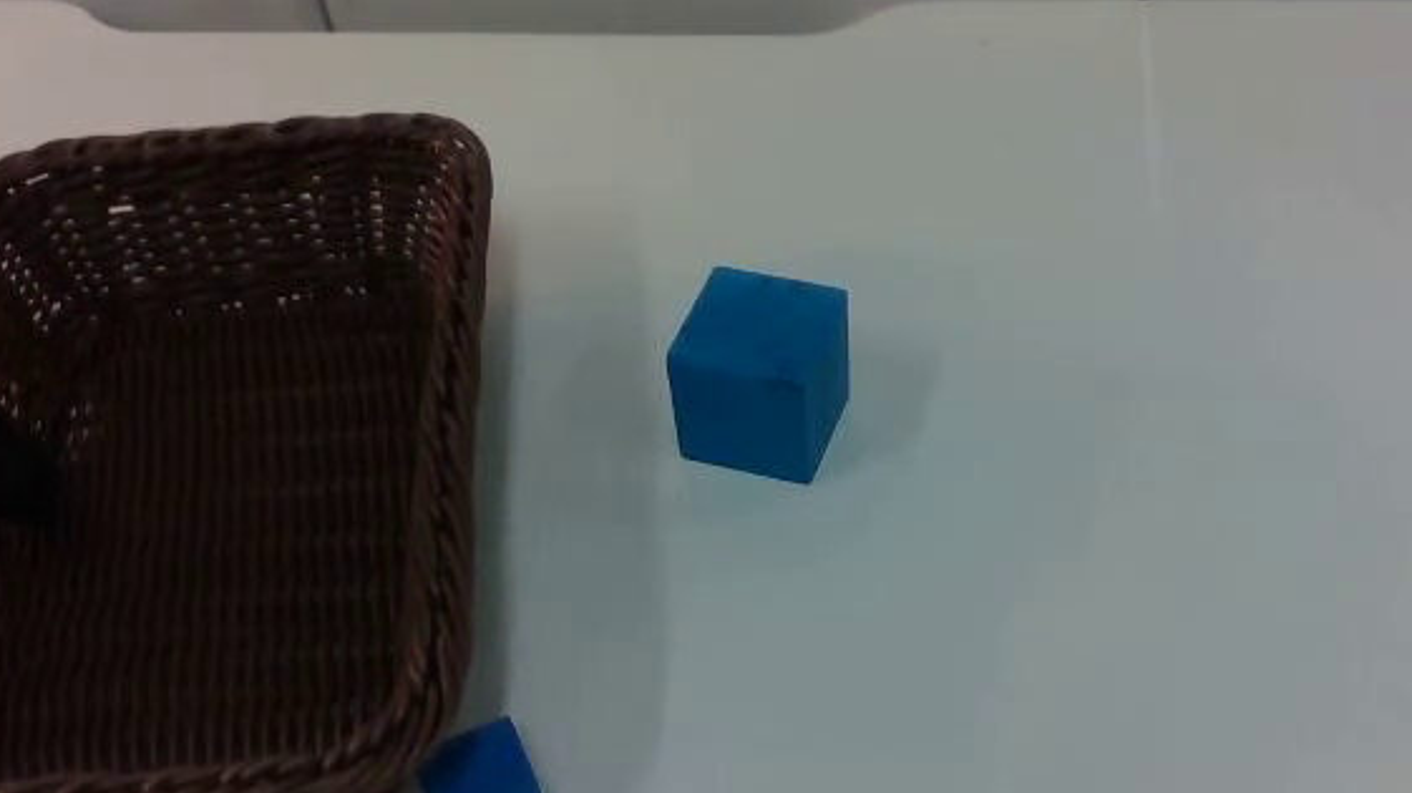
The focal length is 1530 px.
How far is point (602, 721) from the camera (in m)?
0.470
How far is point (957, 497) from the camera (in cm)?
52.3
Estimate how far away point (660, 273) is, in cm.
61.1
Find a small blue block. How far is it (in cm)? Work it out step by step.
Pixel: (758, 358)
Endpoints: (740, 469), (776, 278)
Size in pixels = sqrt((776 - 740)**2 + (469 - 278)**2) = 194 px
Physical size ~ 6.6 cm
Distance = focal length * physical size / size in pixels = 1530 * 6.6 / 194 = 52.1 cm
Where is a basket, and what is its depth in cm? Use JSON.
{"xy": [227, 320], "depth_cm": 58.8}
